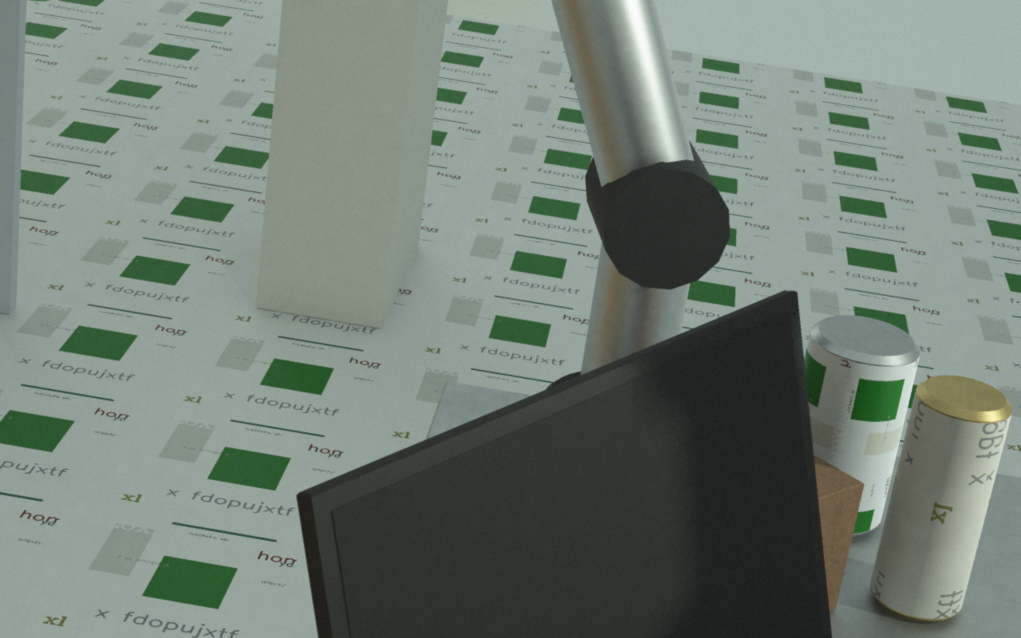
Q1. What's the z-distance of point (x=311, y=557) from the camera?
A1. 28.8 inches

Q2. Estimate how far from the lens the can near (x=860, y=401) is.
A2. 45.3 inches

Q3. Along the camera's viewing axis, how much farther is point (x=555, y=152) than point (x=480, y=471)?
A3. 147.4 inches

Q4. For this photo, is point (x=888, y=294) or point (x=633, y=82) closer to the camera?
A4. point (x=633, y=82)

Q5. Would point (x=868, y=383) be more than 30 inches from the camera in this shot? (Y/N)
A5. Y

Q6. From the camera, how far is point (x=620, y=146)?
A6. 45.1 inches

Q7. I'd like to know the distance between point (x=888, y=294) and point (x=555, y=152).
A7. 36.5 inches

